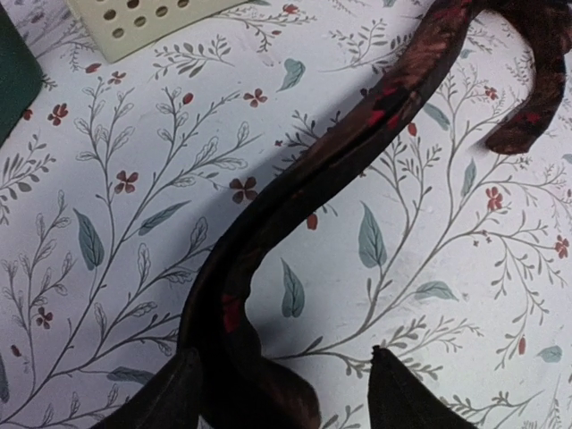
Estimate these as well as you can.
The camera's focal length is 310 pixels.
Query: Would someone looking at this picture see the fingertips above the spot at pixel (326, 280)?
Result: No.
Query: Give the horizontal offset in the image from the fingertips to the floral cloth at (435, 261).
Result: My estimate is 77 millimeters to the right.
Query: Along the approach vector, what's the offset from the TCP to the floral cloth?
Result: Close to 54 millimeters.
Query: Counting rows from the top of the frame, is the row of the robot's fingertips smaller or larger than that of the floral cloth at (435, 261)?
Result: The row number is larger for the robot's fingertips.
